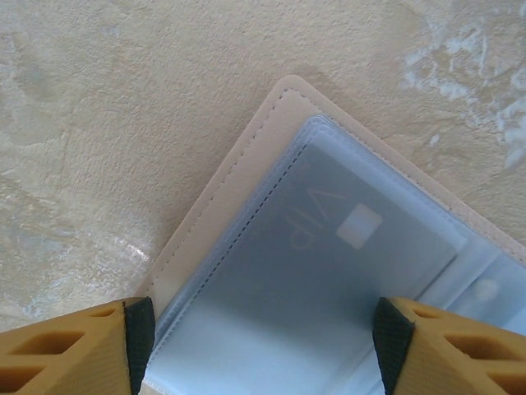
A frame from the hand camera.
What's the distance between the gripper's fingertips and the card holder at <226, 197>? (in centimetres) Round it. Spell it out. Four centimetres.
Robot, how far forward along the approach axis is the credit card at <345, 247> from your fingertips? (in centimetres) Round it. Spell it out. One centimetre.
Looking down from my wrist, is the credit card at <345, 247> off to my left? No.
